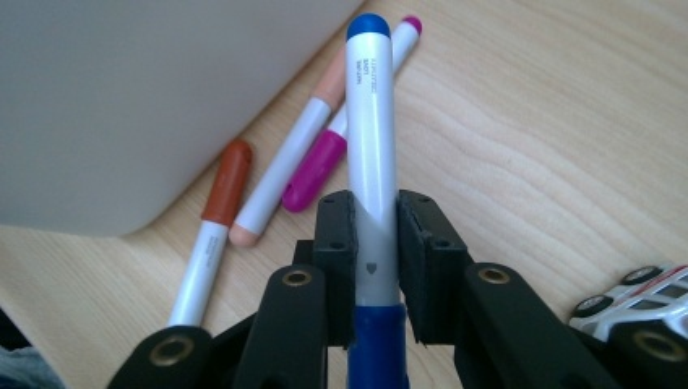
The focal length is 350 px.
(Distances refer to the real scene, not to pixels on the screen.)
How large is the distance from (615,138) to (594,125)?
1.3cm

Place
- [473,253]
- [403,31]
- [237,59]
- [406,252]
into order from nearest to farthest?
[406,252]
[237,59]
[473,253]
[403,31]

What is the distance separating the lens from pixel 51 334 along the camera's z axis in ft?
0.599

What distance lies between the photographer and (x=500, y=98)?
0.202m

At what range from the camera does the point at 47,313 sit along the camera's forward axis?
0.185 m

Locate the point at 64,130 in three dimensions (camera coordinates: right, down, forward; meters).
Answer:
(-0.088, -0.020, 0.110)

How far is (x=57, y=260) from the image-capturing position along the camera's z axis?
0.632 feet

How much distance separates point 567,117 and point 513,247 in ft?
0.269

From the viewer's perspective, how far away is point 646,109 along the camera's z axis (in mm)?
195

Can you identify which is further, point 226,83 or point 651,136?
point 651,136

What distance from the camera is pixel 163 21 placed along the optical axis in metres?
0.112

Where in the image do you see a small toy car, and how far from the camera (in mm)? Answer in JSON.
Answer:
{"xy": [636, 295], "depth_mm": 152}

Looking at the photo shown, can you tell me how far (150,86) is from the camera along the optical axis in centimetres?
12.5

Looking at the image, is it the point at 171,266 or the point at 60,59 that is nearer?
the point at 60,59

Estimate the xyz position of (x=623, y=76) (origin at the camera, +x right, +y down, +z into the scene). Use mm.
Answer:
(161, -68, 201)

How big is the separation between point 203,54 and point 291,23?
5.0 cm

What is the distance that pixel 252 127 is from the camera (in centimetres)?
20.7

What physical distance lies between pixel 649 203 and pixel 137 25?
0.791 feet
